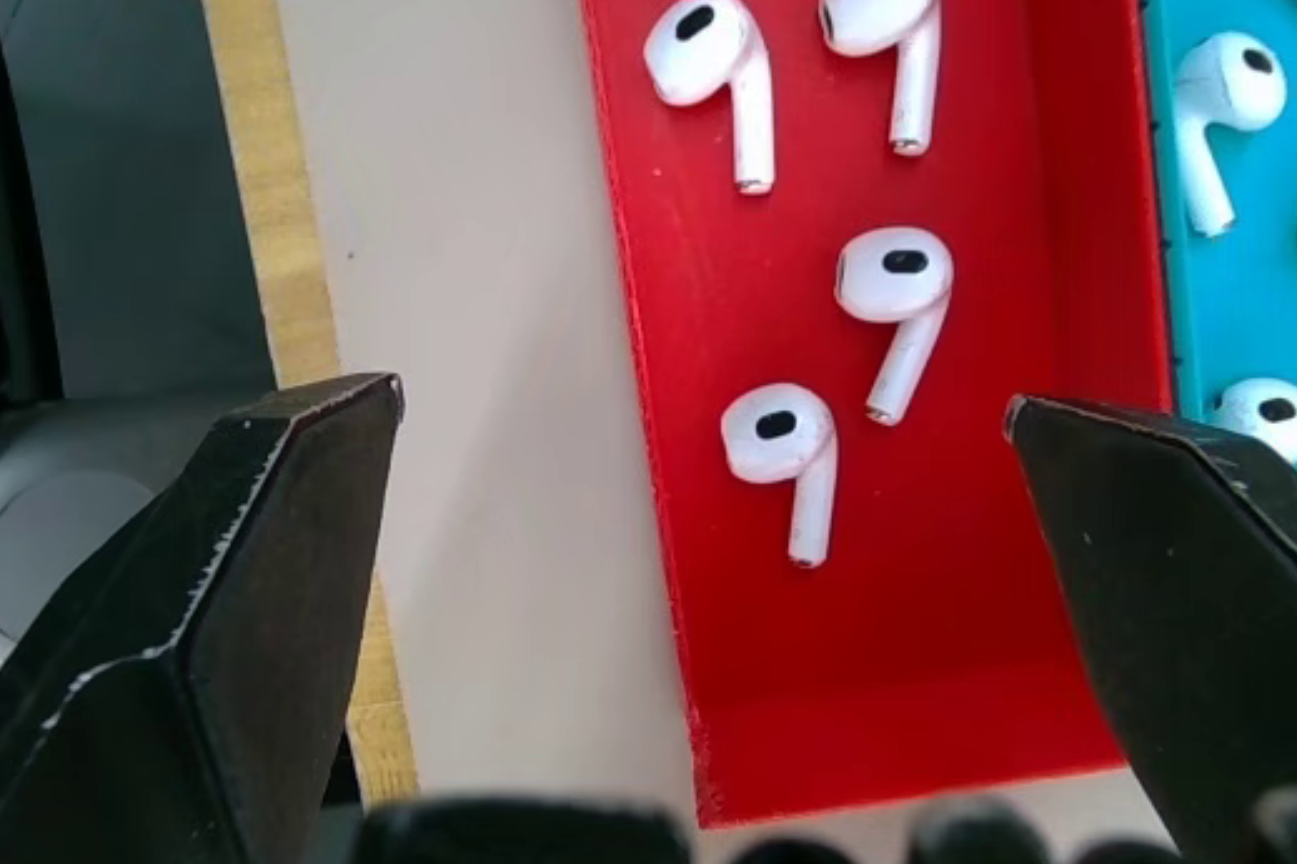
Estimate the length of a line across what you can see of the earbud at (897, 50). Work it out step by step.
True span ≈ 1.7 cm
Edge pixels: (832, 50), (940, 50)
Apparent span = 940 - 832 = 108 px
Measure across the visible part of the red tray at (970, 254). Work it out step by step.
True span ≈ 7.8 cm
Edge pixels: (627, 293), (1157, 233)
Apparent span = √((1157 - 627)² + (293 - 233)²) = 533 px
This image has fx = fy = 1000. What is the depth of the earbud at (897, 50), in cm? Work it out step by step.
Distance from the camera = focal length × true span / apparent span = 1000 × 1.7 / 108 = 15.7 cm
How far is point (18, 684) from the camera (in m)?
0.055
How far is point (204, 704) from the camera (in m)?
0.059
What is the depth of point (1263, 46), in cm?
15.3
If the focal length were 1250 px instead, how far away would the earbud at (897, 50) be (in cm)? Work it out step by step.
Distance from the camera = focal length × true span / apparent span = 1250 × 1.7 / 108 = 19.7 cm
